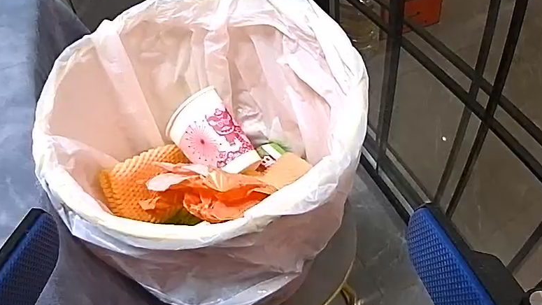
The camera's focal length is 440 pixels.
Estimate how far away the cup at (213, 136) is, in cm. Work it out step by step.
Physical size: about 6.0 cm
Opposite edges: (186, 155), (236, 121)
Apparent size = sqrt((236 - 186)^2 + (155 - 121)^2) = 60 px
Distance = focal length * physical size / apparent size = 440 * 6.0 / 60 = 44.0 cm
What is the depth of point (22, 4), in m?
0.456
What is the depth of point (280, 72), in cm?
40.3
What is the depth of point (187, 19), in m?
0.392
